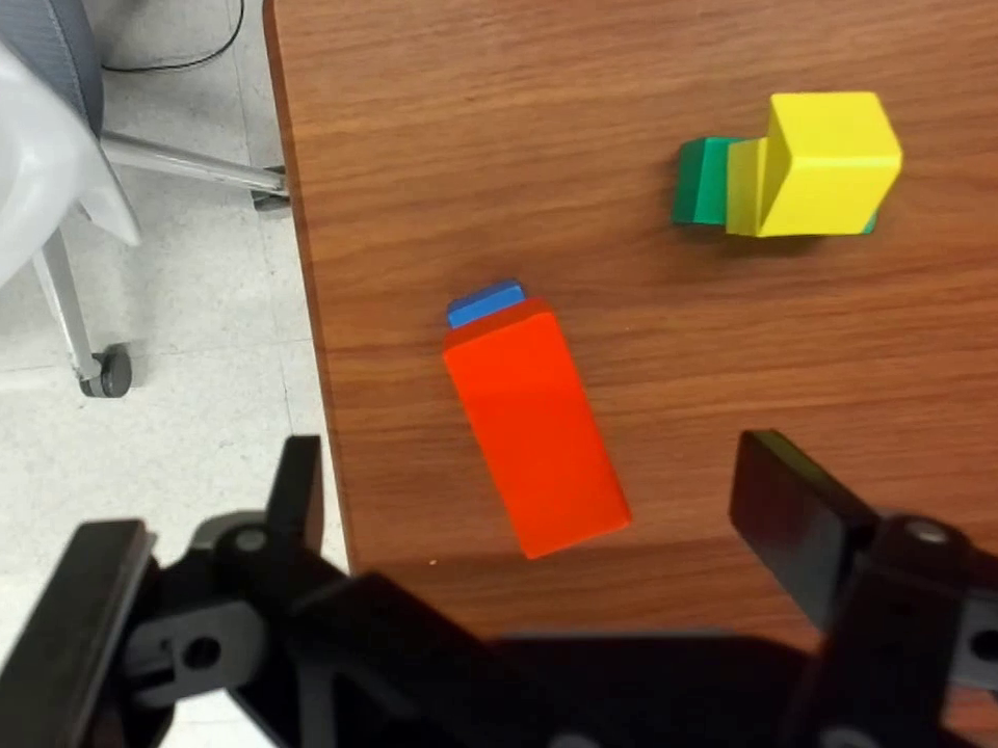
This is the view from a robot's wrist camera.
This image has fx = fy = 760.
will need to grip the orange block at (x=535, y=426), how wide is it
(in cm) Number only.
2.8
